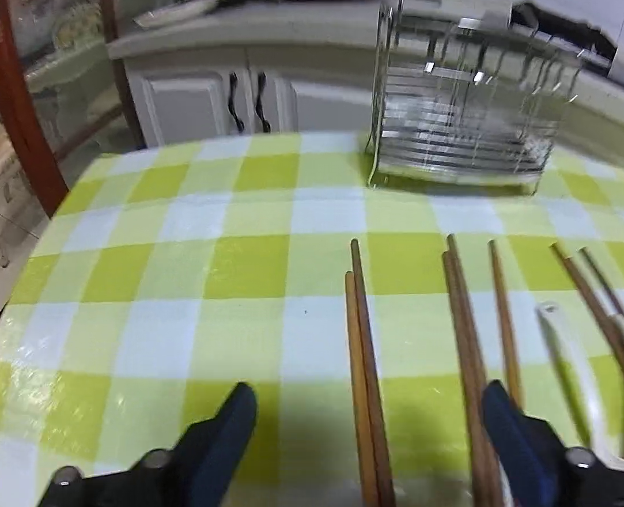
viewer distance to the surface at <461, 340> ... 0.19 m
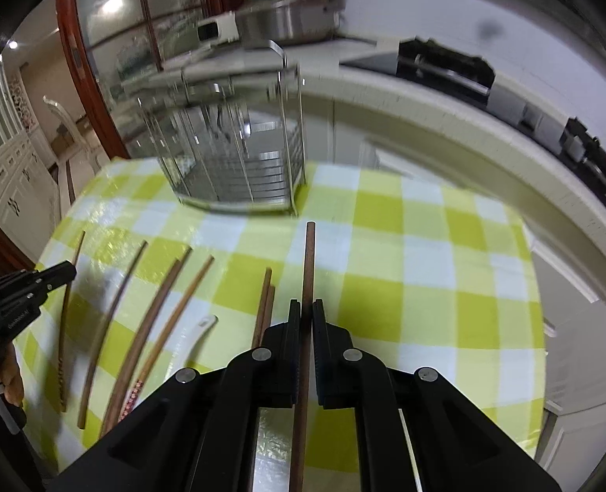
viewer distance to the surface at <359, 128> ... 0.37 m
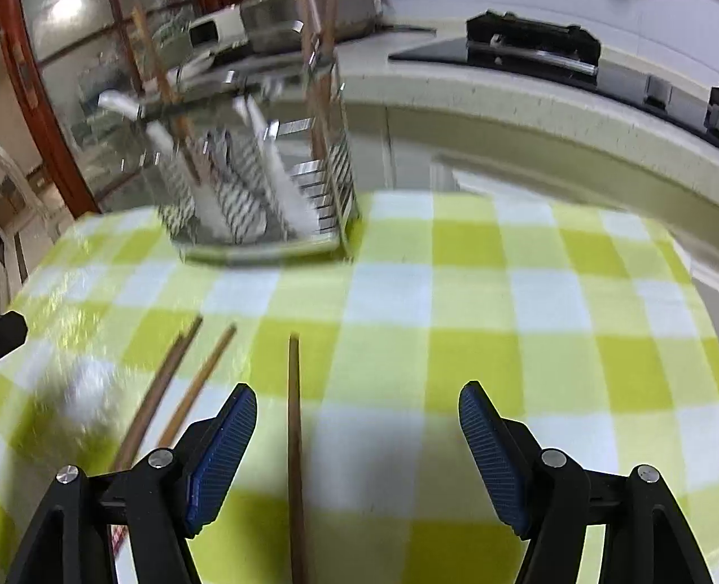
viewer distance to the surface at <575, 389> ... 0.17 m
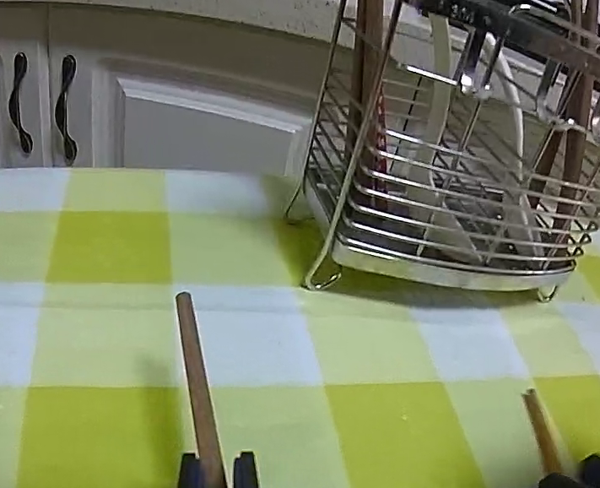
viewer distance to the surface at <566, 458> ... 0.20 m
